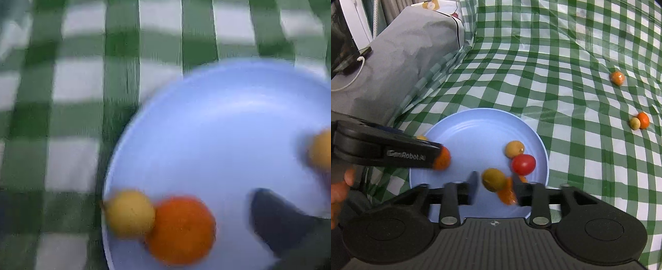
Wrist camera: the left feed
1. Give me the direct distance from the blue plate at (245, 95) to the surface at (186, 89). Use a full sentence.
Measured in 3D, the distance from the blue plate at (245, 95) to the surface at (186, 89) is 0.044 m.
2. Give me the direct distance from the surface at (38, 90) to the surface at (266, 97). Use a full sentence.
Measured in 3D, the distance from the surface at (38, 90) to the surface at (266, 97) is 0.153 m.
3. Give me the direct distance from the surface at (17, 206) to the surface at (195, 243). Use a full sentence.
Measured in 3D, the distance from the surface at (17, 206) to the surface at (195, 243) is 0.102 m.
4. Give me the direct distance from the surface at (199, 111) to the surface at (82, 29). Use a full sentence.
Measured in 3D, the distance from the surface at (199, 111) to the surface at (82, 29) is 0.106 m.
5. Guess how far the surface at (186, 89) is from the lens. Use a full sentence.
The range from the camera to the surface at (186, 89) is 0.235 m.
6. how far away is the surface at (195, 243) from the camera in this shot
Use a full sentence.
The picture puts the surface at (195, 243) at a depth of 0.191 m.
7. Camera-to-surface at (199, 111) range? Use a full sentence.
Along the camera's viewing axis, the surface at (199, 111) is 0.242 m out.
